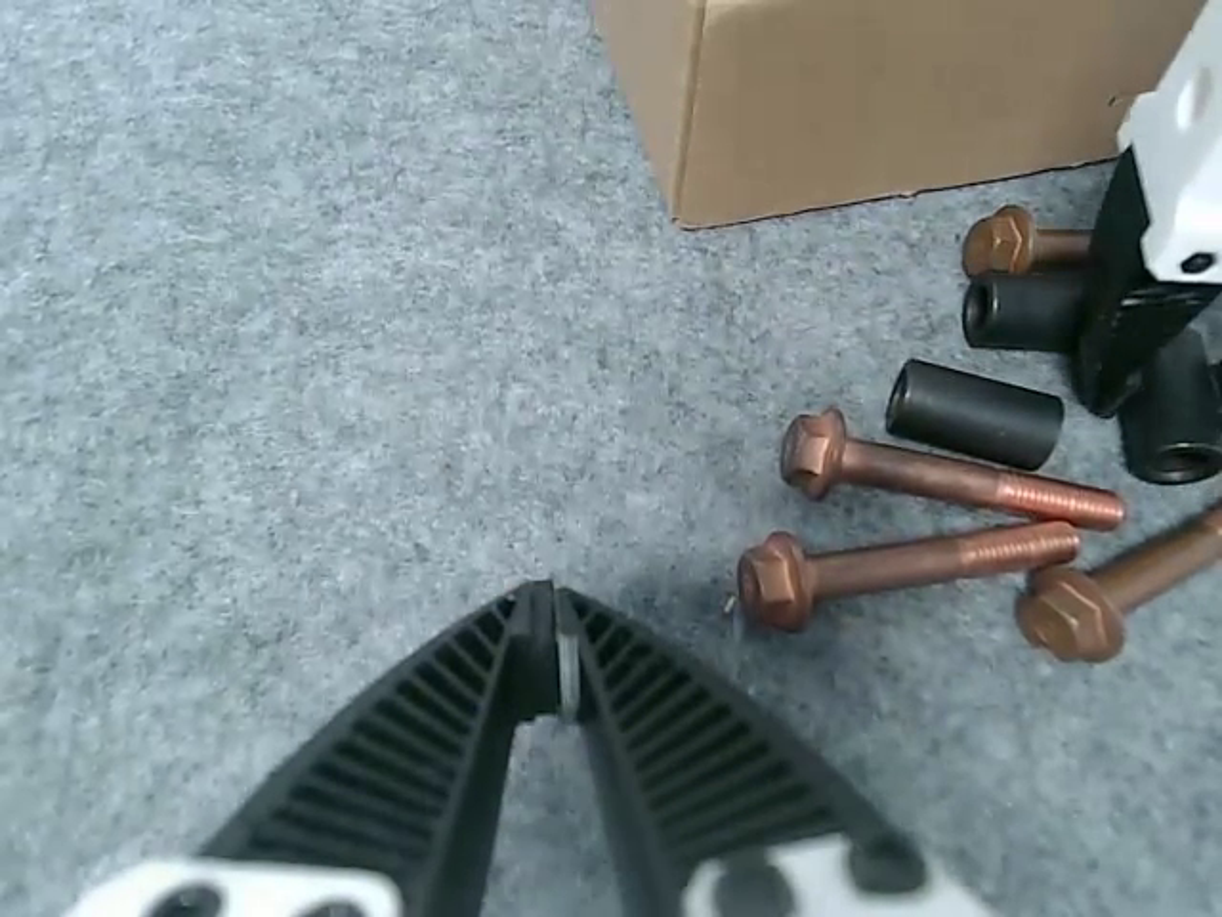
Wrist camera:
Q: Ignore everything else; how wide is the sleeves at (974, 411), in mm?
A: 18
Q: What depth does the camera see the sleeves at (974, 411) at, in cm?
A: 19
